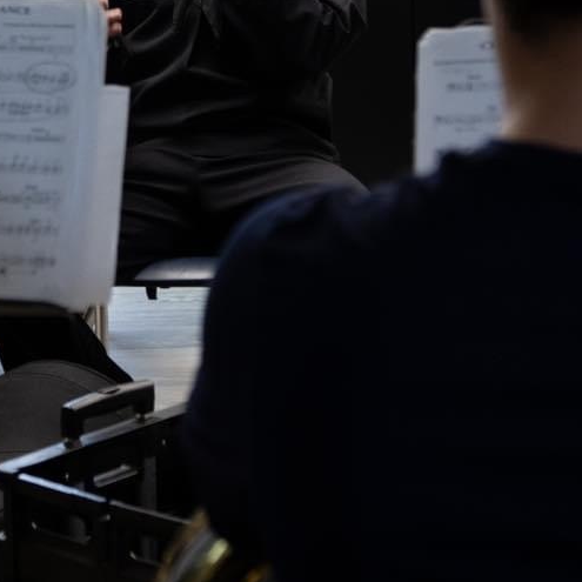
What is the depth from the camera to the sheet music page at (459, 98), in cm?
136.8
